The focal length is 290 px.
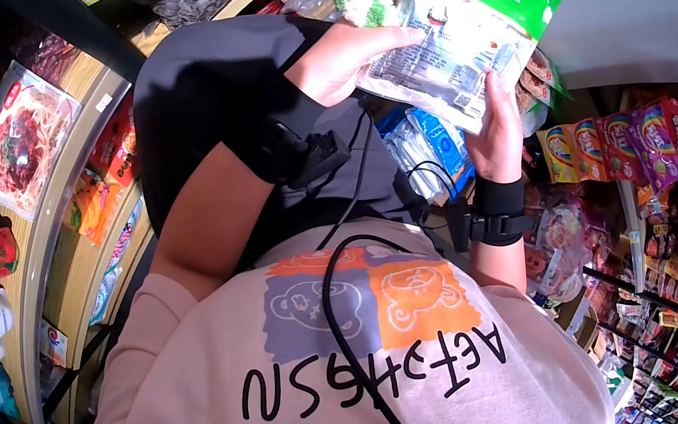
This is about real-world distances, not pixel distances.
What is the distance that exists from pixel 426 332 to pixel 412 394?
0.046m

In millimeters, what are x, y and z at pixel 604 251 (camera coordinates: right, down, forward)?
(1369, 189, 990)

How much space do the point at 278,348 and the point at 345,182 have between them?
0.891 feet

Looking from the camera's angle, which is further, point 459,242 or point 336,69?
point 459,242

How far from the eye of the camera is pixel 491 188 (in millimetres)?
301

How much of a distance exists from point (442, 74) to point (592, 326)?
8.252 ft

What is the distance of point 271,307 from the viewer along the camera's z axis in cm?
19.7

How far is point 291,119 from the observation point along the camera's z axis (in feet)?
0.778

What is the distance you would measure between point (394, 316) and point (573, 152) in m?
0.725

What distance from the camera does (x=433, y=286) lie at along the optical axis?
8.17 inches

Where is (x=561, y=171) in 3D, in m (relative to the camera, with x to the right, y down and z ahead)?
(0.619, -0.120, 0.615)

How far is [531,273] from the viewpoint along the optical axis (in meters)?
0.767

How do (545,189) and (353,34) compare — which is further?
(545,189)

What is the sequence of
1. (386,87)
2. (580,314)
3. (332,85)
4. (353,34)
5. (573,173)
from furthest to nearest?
(580,314) > (573,173) > (386,87) > (332,85) > (353,34)

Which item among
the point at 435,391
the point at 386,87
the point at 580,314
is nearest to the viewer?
the point at 435,391

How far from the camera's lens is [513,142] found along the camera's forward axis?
0.808 feet

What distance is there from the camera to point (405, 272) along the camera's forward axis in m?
0.224

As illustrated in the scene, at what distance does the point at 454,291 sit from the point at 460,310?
0.062ft

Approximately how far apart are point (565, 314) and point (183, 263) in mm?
1833

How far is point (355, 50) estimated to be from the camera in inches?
7.79

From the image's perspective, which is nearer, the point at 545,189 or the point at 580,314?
the point at 545,189

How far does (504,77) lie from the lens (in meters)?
0.224

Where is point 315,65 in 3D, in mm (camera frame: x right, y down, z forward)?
(-19, -118, 209)
